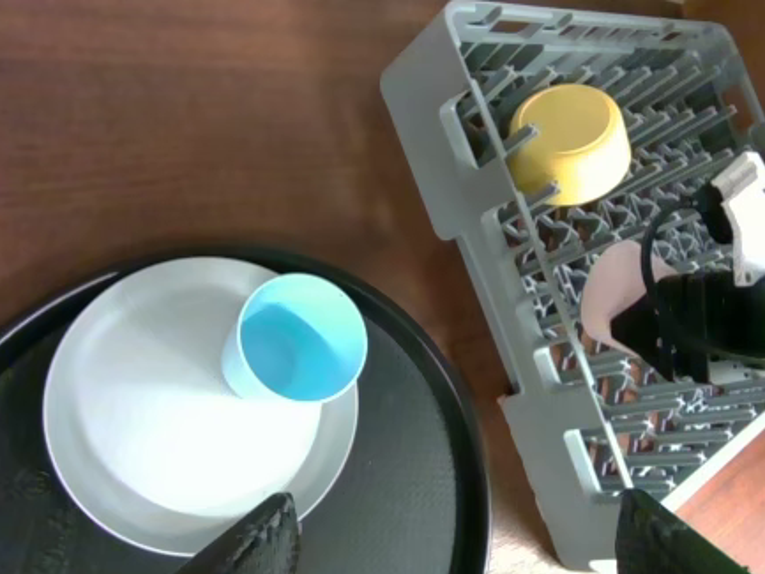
[request] How far the fingers are from the cup located at (294, 354)?
[reply] About 12.9 inches
[request] State the distance between the gripper fingertips and the plate located at (172, 453).
[reply] About 12.7 inches
